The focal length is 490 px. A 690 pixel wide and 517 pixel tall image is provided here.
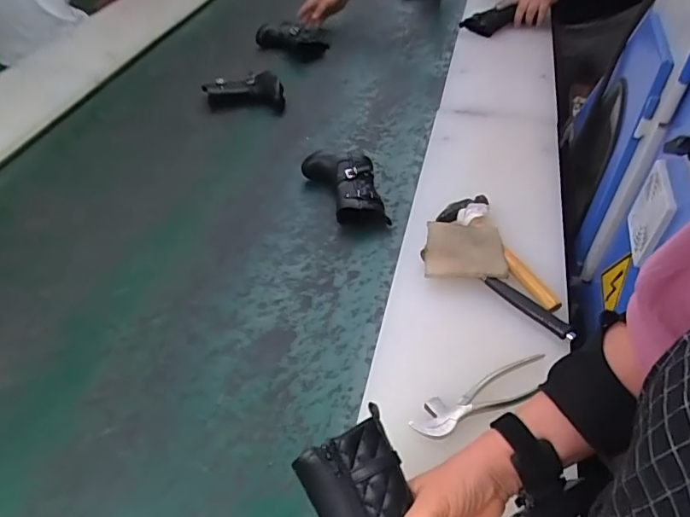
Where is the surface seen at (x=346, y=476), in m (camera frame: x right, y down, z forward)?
(0.001, 0.177, 0.401)

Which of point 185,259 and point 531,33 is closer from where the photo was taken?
point 185,259

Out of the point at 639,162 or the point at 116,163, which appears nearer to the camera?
the point at 639,162

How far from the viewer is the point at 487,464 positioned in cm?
40.0

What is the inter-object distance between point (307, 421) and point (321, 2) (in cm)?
124.6

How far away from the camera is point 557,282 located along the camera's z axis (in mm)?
1234

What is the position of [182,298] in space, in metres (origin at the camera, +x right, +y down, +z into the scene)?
(-0.261, 0.064, 0.794)

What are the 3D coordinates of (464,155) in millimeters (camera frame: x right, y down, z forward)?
(258, -223, 1074)

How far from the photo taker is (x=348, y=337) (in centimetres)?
72.3

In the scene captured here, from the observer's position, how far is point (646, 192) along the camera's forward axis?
0.622 m

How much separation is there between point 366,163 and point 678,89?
0.510 m

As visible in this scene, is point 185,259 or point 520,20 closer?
point 185,259

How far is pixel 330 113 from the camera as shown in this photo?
1.175 meters

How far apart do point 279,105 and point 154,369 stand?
2.377 ft

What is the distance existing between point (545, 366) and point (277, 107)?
85.5 centimetres

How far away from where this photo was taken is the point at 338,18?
5.086ft

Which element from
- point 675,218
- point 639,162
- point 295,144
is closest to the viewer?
point 675,218

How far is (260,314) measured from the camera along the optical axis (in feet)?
2.497

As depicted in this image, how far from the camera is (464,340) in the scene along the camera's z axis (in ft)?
2.148

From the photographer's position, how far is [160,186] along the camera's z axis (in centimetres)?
97.3

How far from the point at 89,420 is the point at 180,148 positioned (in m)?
0.600

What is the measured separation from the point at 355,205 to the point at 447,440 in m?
0.438

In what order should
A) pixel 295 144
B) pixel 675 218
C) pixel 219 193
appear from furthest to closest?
pixel 295 144, pixel 219 193, pixel 675 218
